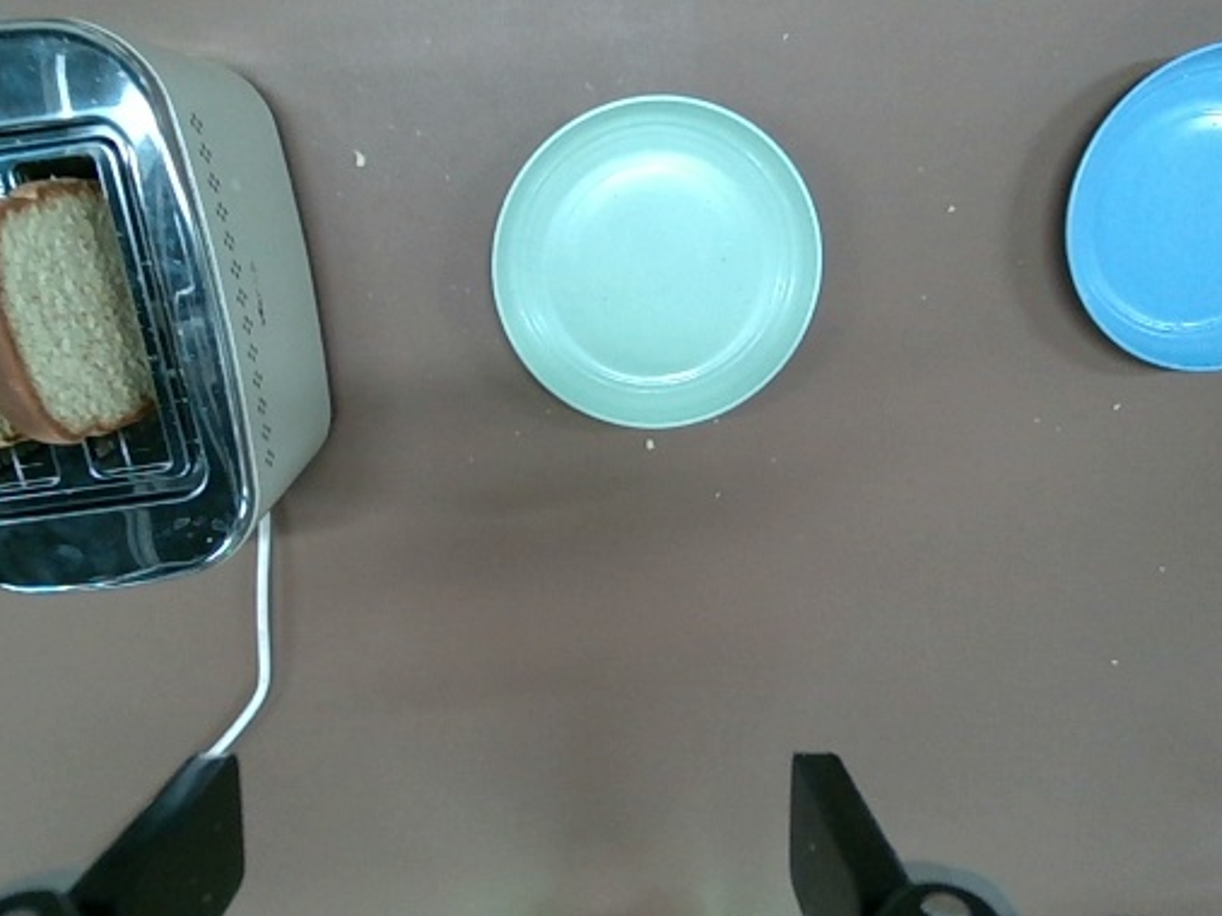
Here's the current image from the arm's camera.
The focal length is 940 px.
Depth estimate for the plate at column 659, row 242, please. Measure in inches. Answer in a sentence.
Measured from the camera, the plate at column 659, row 242 is 22.6 in away.
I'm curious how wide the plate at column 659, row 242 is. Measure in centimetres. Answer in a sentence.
In reality, the plate at column 659, row 242 is 19.9 cm wide.
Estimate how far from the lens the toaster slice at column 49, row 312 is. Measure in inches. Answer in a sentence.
In this image, the depth of the toaster slice at column 49, row 312 is roughly 14.9 in.
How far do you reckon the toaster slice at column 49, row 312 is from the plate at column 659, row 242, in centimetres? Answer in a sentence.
The plate at column 659, row 242 lies at a distance from the toaster slice at column 49, row 312 of about 33.6 cm.
